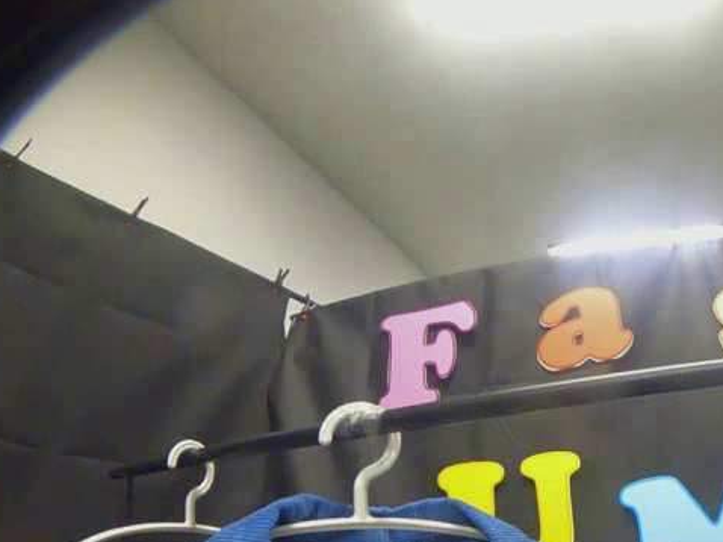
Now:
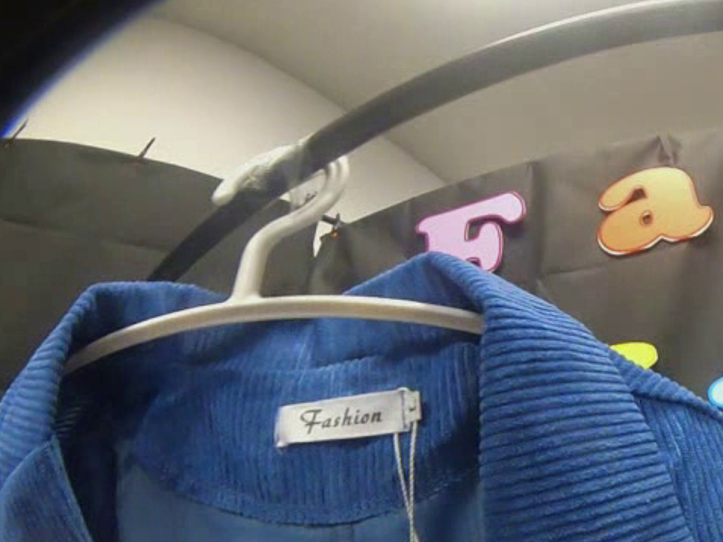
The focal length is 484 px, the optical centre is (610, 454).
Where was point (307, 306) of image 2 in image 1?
[396, 524]
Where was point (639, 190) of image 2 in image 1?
[574, 308]
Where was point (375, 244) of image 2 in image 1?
[342, 332]
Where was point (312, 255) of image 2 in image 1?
[287, 339]
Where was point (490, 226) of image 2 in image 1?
[446, 332]
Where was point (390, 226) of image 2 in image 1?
[355, 316]
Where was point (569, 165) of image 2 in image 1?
[516, 276]
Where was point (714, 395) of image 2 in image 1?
[624, 500]
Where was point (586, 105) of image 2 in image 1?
[537, 189]
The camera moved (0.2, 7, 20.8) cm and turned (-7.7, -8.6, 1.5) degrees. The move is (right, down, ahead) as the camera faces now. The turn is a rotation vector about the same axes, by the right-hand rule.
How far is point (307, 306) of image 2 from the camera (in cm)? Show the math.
Same point in image 1: (396, 524)
Lens distortion: too large to triangulate
Depth ~ 13.3 cm
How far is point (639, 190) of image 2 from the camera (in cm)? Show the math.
Same point in image 1: (574, 308)
Lens distortion: too large to triangulate
Depth ~ 88.2 cm
